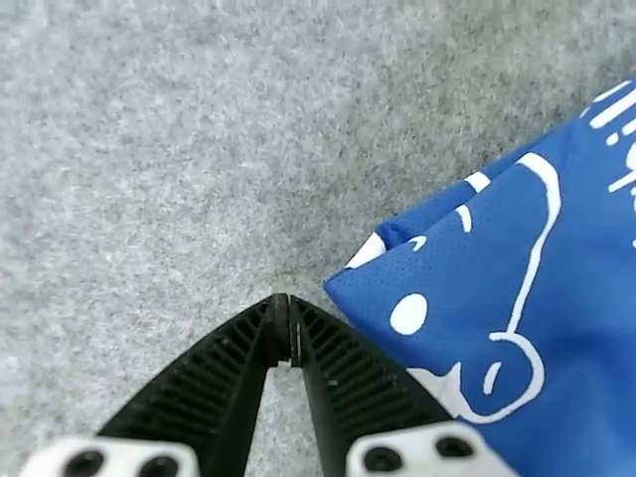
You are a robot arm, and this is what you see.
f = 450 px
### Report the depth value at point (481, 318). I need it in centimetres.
12.0 cm.

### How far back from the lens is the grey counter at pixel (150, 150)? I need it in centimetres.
13.8 cm.

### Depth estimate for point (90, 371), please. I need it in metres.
0.142 m.

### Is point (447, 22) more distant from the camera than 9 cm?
Yep.

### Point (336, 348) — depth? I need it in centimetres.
10.4 cm.

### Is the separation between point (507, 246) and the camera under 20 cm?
Yep.

